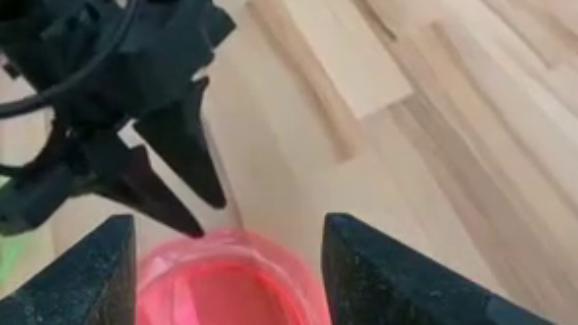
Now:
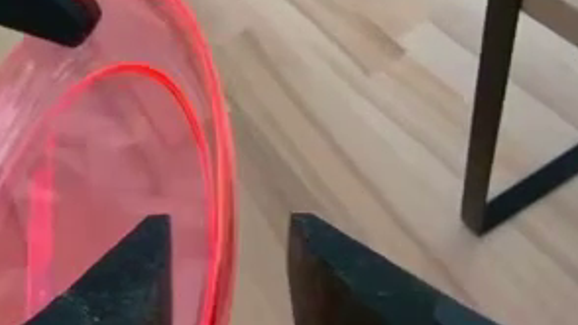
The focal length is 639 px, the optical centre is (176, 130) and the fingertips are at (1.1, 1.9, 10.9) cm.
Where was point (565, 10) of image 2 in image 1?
out of view
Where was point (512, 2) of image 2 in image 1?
out of view
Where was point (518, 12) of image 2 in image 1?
out of view
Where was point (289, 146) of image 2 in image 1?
[468, 129]
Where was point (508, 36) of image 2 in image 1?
out of view
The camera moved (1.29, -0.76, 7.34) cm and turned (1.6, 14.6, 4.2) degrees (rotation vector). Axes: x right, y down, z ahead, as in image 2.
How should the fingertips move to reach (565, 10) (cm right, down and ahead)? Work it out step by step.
In image 1: out of view, so can't triangulate
Depth by eye ≈ 15.7 cm
Right of the camera ≈ 9.7 cm
Down from the camera ≈ -3.0 cm
Offset = (right, down, depth) - fingertips = (9.7, -3.0, 15.7) - (1.1, 1.9, 10.9) = (8.6, -4.9, 4.8) cm
Between the fingers? no
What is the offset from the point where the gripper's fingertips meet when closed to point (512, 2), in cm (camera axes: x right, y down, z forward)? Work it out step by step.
In image 1: out of view, so can't triangulate
Depth by eye ≈ 17.2 cm
Right of the camera = (x - centre x) * depth / focal length = (512 - 176) * 17.2 / 639 = 9.0 cm
Down from the camera = (y - centre y) * depth / focal length = (2 - 130) * 17.2 / 639 = -3.4 cm
Offset = (right, down, depth) - fingertips = (9.0, -3.4, 17.2) - (1.1, 1.9, 10.9) = (7.9, -5.3, 6.3) cm
Between the fingers? no
